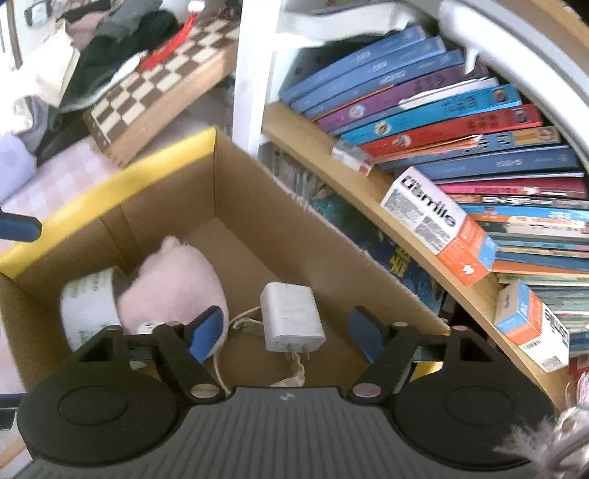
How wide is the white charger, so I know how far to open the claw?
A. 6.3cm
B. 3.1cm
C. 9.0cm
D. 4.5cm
D
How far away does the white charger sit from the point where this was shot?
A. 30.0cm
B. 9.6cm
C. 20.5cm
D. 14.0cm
C
